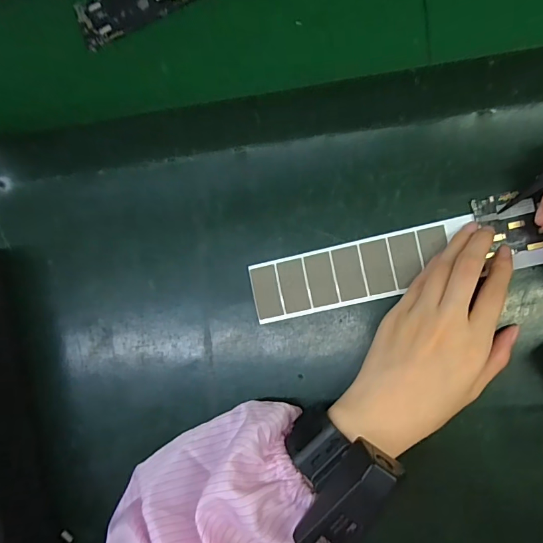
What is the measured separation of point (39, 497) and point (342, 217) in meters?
0.322

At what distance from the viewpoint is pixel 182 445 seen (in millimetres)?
302

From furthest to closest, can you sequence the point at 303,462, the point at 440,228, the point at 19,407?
the point at 19,407 > the point at 440,228 > the point at 303,462

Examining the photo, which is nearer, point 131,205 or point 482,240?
point 482,240

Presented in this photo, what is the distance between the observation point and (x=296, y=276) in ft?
1.074

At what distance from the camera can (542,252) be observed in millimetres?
285

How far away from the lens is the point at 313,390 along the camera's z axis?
316 mm

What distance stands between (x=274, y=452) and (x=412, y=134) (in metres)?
0.249

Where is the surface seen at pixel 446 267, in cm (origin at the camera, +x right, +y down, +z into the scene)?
(11.6, -0.3, 26.9)

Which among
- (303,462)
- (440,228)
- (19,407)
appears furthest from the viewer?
(19,407)

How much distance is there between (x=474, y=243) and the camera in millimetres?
273

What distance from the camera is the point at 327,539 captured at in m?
0.219

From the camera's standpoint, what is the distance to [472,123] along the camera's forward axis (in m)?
0.307

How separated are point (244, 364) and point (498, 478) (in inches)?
8.05

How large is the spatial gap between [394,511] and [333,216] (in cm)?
22.9

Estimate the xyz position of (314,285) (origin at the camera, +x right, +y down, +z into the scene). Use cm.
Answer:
(3.4, 1.1, 32.3)

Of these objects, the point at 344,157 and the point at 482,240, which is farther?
the point at 344,157

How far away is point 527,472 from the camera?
273mm

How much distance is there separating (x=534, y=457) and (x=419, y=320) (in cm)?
13.5

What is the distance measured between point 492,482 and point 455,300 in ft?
0.462

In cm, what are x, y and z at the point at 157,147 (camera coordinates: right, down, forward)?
(-9.0, -9.8, 36.2)

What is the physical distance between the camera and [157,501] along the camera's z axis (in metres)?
0.276

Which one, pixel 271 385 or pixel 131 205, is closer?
pixel 271 385
